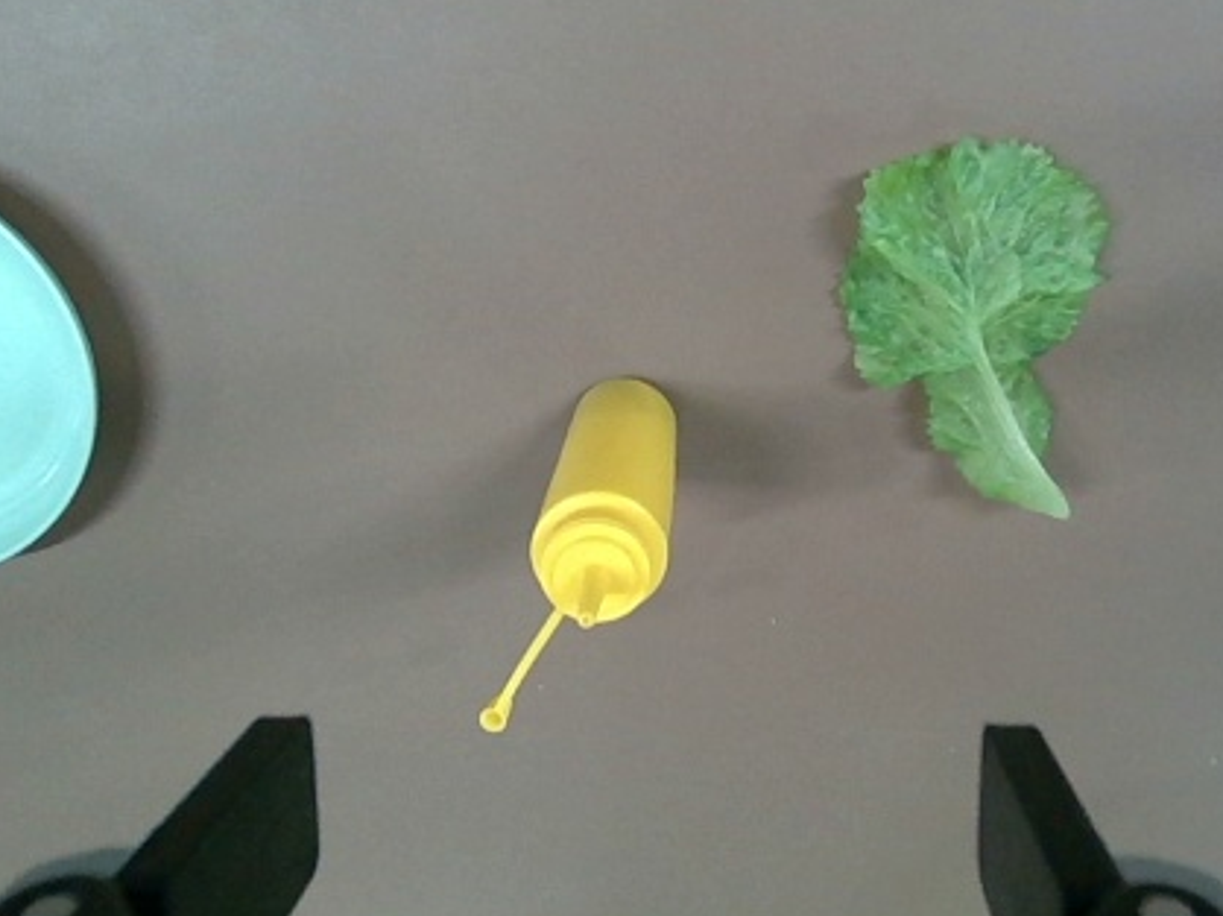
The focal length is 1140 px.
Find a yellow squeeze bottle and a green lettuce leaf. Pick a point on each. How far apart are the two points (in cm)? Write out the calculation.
Yellow squeeze bottle: pixel (598, 539), depth ≈ 38.2 cm
Green lettuce leaf: pixel (969, 276), depth ≈ 48.5 cm
Offset across the image ≈ 17.4 cm
Depth offset = 48.5 − 38.2 = 10.3 cm
Distance = √(offset across the image² + depth offset²) = √(17.4² + 10.3²) = 20.2 cm
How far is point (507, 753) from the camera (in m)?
0.58
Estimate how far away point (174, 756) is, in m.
0.58
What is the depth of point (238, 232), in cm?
50.0
